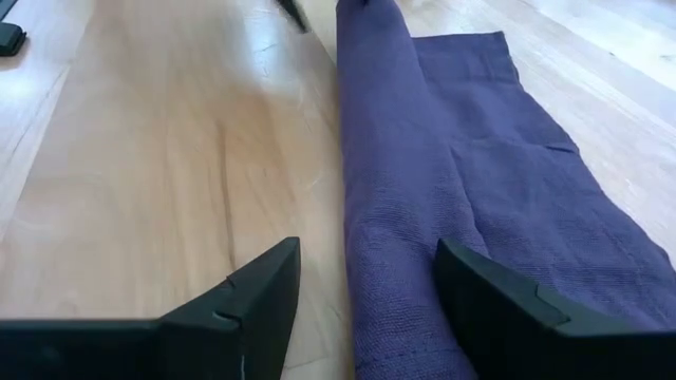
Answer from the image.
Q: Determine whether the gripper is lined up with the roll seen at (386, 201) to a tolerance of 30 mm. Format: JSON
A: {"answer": true}
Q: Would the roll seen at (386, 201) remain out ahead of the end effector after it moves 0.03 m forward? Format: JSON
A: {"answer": false}
